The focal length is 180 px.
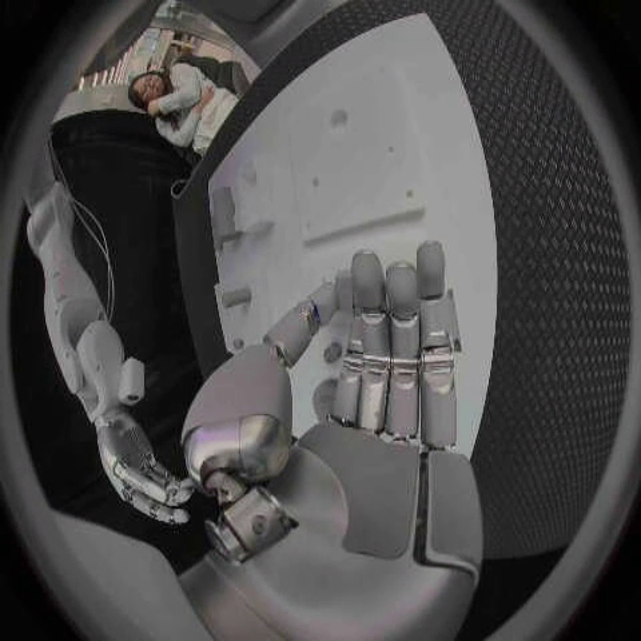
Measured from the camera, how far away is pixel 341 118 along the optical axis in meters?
0.12

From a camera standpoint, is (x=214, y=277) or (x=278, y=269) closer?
(x=278, y=269)

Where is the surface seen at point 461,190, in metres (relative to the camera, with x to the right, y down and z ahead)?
(0.095, -0.072, 0.092)

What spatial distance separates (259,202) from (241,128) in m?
0.13

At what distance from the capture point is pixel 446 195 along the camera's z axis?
9.9cm

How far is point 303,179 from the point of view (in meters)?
0.15

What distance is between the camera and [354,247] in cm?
14.8

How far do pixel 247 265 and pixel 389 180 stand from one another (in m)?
0.20

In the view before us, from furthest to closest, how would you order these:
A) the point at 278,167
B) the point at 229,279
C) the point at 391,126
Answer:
the point at 229,279 → the point at 278,167 → the point at 391,126

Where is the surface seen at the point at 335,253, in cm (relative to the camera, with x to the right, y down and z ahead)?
(1.1, -4.9, 16.0)

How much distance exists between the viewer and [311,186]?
151mm

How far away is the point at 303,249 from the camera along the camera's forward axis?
0.584ft

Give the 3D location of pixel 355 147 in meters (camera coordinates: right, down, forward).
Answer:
(0.026, -0.111, 0.120)

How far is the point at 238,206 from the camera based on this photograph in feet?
0.69

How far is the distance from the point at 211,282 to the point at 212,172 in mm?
172

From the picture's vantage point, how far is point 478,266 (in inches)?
3.82

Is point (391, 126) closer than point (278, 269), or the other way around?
point (391, 126)

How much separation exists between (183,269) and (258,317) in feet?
1.35

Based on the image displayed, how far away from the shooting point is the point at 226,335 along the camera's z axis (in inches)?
11.83

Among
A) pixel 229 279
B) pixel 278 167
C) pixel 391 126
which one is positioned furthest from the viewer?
pixel 229 279

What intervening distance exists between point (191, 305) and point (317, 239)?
0.47m

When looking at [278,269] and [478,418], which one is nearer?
[478,418]

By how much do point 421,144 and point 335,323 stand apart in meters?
0.14
